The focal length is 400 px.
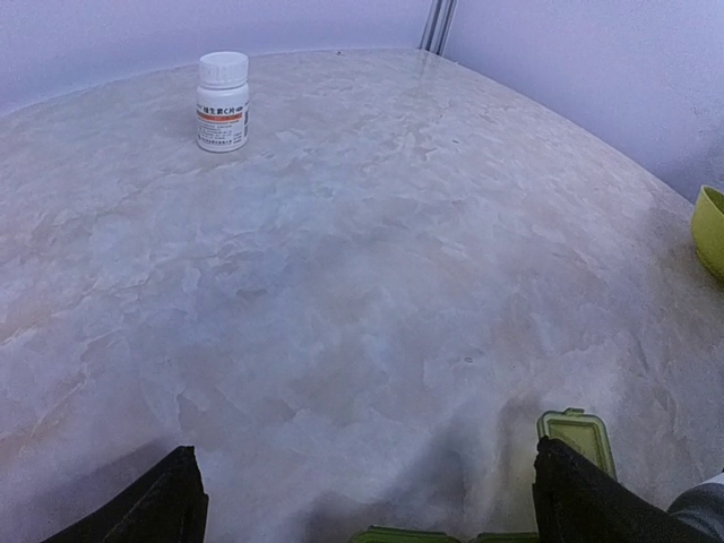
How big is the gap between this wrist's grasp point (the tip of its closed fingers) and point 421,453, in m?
0.034

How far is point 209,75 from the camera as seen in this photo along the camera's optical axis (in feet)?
0.649

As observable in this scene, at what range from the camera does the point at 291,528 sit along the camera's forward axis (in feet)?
0.319

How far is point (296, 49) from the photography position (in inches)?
18.88

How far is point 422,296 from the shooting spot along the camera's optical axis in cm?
17.5

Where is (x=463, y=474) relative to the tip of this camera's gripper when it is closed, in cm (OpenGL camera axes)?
(3.2, -1.6, -2.4)

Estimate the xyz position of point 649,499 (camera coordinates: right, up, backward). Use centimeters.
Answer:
(11.7, -9.2, -11.4)

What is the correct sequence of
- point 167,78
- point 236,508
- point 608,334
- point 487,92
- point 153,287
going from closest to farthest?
point 236,508
point 153,287
point 608,334
point 167,78
point 487,92

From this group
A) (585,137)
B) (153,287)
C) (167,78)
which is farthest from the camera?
(585,137)

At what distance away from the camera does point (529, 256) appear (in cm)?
21.3

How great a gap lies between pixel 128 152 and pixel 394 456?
23.2 centimetres

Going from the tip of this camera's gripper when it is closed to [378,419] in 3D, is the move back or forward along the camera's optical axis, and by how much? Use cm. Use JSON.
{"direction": "forward", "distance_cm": 3.4}

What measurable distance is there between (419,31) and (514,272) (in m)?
0.576

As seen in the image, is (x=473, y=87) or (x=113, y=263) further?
(x=473, y=87)

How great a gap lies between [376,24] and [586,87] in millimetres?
333

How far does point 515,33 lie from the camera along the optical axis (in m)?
0.531

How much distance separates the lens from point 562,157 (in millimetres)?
344

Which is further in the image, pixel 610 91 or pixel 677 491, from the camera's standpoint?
pixel 610 91

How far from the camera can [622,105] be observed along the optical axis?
1.510ft

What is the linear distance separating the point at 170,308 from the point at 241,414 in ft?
0.176

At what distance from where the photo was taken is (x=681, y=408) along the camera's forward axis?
15.0 cm

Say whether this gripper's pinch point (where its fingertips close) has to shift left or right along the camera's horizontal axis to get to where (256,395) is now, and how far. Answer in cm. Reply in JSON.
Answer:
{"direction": "left", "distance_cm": 3.7}

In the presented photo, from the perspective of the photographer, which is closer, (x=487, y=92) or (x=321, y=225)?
(x=321, y=225)

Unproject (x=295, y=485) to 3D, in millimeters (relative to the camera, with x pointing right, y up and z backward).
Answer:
(-20, -64, -107)

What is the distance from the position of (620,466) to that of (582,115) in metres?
0.553

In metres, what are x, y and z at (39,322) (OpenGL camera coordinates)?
(-0.130, -0.020, -0.123)

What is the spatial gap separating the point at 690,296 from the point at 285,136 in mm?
314
